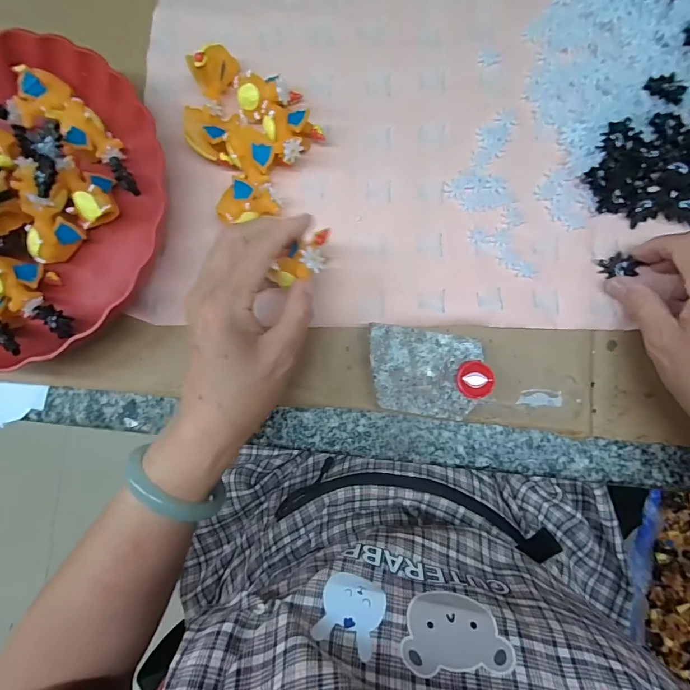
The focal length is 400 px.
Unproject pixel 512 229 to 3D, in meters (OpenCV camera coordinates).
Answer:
(0.127, -0.088, 0.302)

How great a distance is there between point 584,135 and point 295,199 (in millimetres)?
221

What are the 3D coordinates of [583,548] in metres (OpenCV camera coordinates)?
(0.209, 0.178, 0.349)

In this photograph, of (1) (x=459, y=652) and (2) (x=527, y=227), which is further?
(2) (x=527, y=227)

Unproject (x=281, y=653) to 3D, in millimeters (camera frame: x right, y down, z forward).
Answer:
(-28, 137, 176)

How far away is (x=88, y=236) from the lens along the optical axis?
31.4 cm

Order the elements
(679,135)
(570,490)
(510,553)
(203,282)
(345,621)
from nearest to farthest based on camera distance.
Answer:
(345,621), (203,282), (510,553), (679,135), (570,490)

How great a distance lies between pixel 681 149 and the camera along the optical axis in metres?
0.289

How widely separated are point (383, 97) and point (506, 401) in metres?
0.258

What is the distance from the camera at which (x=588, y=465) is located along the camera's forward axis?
295 millimetres

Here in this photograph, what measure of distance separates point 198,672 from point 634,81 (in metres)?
0.463

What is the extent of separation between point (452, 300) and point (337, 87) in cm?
19.6

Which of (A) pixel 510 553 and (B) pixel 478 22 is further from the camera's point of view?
(B) pixel 478 22

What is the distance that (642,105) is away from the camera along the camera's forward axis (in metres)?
0.295

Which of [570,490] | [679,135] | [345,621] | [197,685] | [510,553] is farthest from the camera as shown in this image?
[570,490]

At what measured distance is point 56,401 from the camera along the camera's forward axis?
32.1 centimetres

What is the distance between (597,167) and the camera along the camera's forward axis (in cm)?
29.4

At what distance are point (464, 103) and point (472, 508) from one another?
1.064ft

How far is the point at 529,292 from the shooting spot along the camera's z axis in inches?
11.71

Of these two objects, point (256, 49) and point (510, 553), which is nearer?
point (510, 553)

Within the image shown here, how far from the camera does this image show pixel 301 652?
0.173 meters

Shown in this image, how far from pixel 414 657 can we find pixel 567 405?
199mm

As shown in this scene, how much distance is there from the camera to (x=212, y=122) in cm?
29.9
